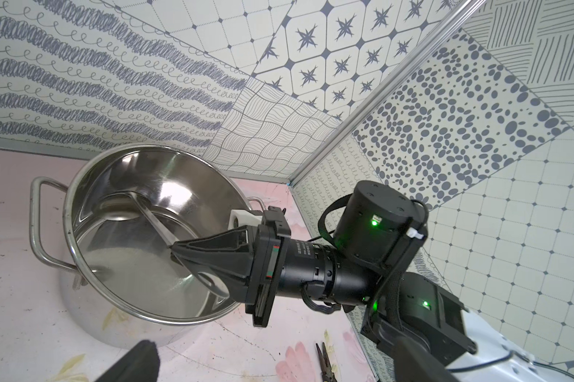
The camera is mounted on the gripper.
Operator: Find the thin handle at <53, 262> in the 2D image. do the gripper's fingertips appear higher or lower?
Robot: lower
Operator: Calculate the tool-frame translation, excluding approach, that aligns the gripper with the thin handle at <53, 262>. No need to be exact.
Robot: 21 cm to the left, 5 cm down
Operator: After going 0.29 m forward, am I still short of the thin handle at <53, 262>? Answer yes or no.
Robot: no
